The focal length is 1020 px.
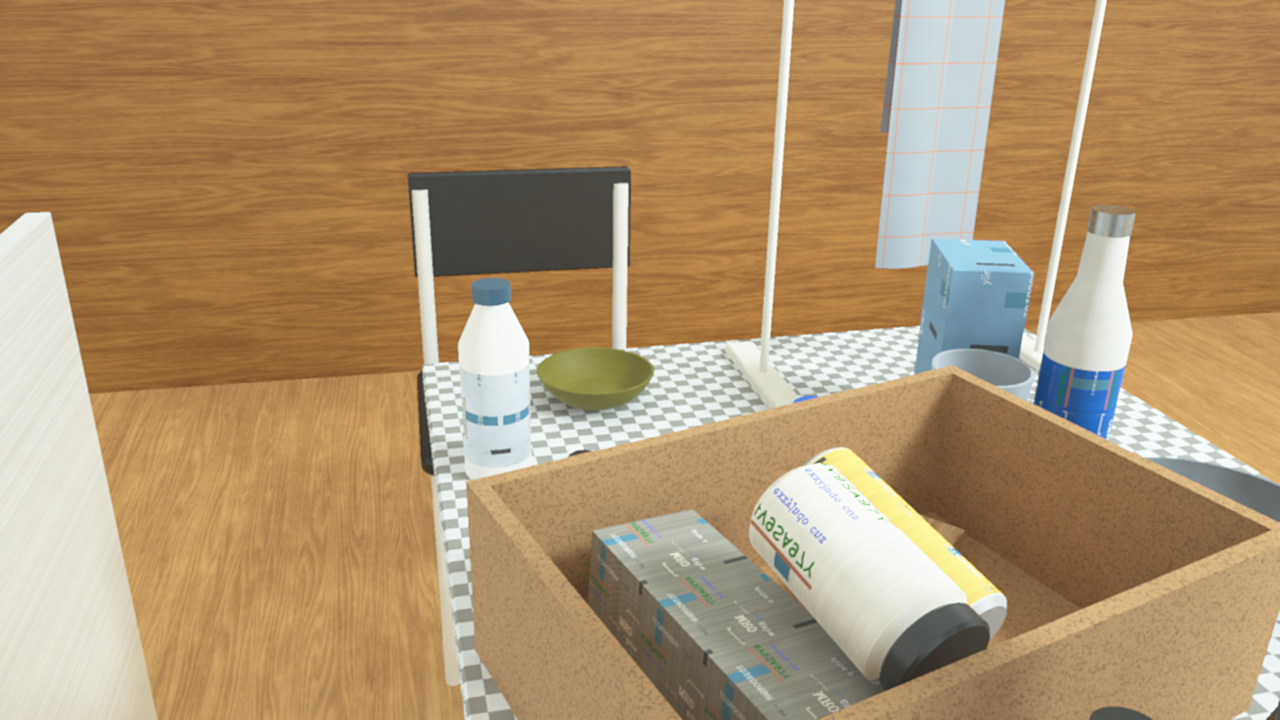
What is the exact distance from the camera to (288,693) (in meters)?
1.833

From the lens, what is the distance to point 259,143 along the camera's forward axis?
9.238 ft

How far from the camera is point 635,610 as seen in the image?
0.569 m

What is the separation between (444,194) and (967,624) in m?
1.596

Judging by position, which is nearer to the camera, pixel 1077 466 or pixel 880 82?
pixel 1077 466

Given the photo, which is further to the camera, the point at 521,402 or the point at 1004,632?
the point at 521,402

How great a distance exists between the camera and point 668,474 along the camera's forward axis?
2.128 ft

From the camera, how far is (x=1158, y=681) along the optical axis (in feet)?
1.735

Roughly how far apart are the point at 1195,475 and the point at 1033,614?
0.202 m

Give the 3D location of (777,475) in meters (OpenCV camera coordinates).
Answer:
(0.094, 0.079, 0.697)

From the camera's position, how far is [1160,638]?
0.513m

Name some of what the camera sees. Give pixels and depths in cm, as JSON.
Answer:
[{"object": "jar", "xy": [863, 578], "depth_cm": 47.8}, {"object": "bottle", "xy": [494, 384], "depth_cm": 79.2}]

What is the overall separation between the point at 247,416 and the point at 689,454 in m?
2.481

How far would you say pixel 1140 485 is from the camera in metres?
0.624

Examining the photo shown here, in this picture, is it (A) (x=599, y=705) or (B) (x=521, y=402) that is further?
(B) (x=521, y=402)

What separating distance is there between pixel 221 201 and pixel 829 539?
2723mm

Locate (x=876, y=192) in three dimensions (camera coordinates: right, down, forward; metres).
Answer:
(0.756, -0.535, 3.270)

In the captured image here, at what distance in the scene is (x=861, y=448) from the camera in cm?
72.8
